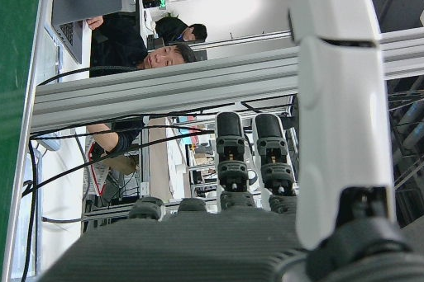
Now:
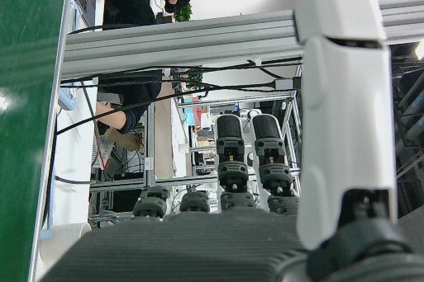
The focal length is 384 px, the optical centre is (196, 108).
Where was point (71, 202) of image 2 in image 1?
[62, 241]
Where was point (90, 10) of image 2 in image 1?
[76, 42]
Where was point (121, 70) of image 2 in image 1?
[100, 118]
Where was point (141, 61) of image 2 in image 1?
[120, 108]
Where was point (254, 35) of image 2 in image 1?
[234, 78]
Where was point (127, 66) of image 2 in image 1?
[106, 114]
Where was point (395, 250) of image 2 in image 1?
on the gripper
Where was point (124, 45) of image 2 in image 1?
[102, 93]
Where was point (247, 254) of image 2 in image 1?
on the gripper
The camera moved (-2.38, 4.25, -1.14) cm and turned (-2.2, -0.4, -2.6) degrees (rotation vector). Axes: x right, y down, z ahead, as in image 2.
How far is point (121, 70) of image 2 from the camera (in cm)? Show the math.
In image 1: (100, 118)
Lens distortion: small
Without the rotation = (100, 118) rotated by (2.2, 0.4, 2.6) degrees = (103, 99)
Parallax in y = 99 - 70 = 29 px
Pixels from centre = 99 - 108 = -9 px
Depth = (focal length * move down - pixels from centre * move ahead) / parallax = (384 * 4.25 - (-9) * (-1.14)) / 29 = (1632 - 10.26) / 29 = 1621.74 / 29 = 55.9 cm
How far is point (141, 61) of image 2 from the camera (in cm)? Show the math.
In image 1: (120, 108)
Lens distortion: small
Without the rotation = (120, 108) rotated by (2.2, 0.4, 2.6) degrees = (123, 90)
Parallax in y = 90 - 61 = 29 px
Pixels from centre = 90 - 108 = -18 px
Depth = (focal length * move down - pixels from centre * move ahead) / parallax = (384 * 4.25 - (-18) * (-1.14)) / 29 = (1632 - 20.52) / 29 = 1611.48 / 29 = 55.6 cm
